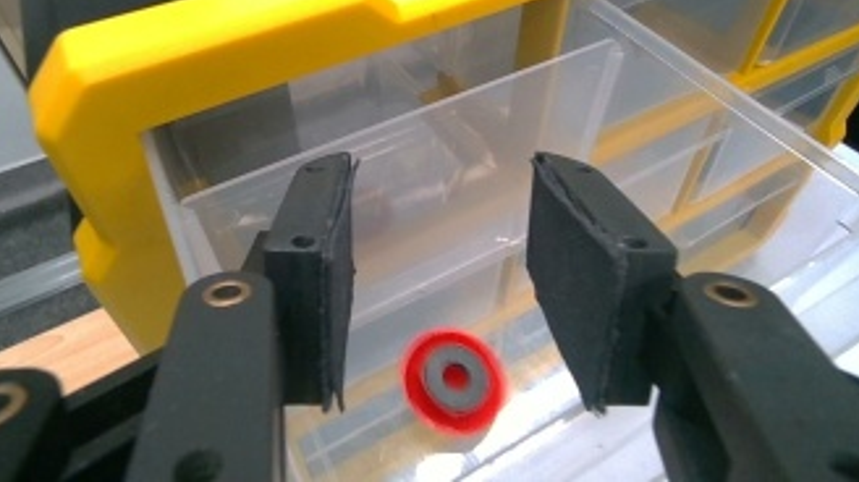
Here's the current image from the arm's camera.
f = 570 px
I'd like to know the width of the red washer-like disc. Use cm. 2.8 centimetres
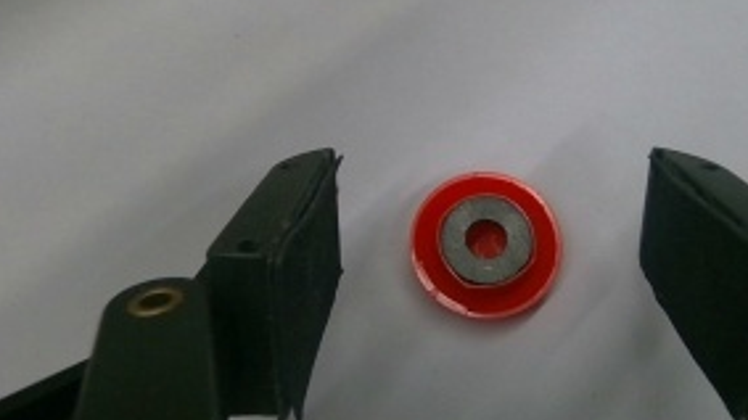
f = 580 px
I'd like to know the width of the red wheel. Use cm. 2.8 centimetres
